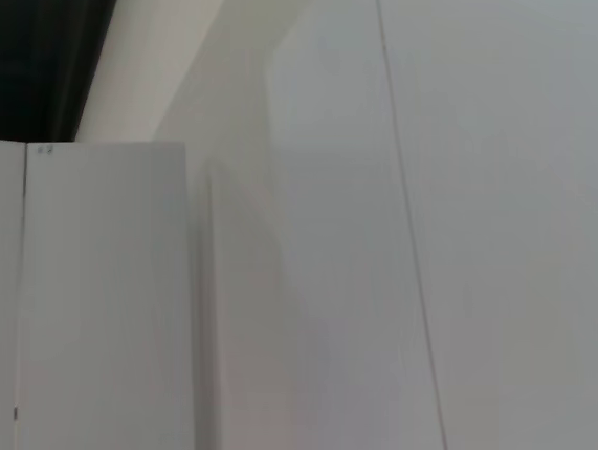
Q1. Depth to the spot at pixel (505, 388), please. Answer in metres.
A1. The depth is 0.575 m.

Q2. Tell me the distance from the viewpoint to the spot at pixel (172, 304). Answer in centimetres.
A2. The camera is 126.3 cm from the spot at pixel (172, 304).

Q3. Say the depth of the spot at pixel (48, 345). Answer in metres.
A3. 1.186 m or so.

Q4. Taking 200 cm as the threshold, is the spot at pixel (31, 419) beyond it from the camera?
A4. no

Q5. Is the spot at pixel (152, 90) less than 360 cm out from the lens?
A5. yes

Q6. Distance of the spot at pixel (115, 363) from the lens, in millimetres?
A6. I'd estimate 1205 mm.

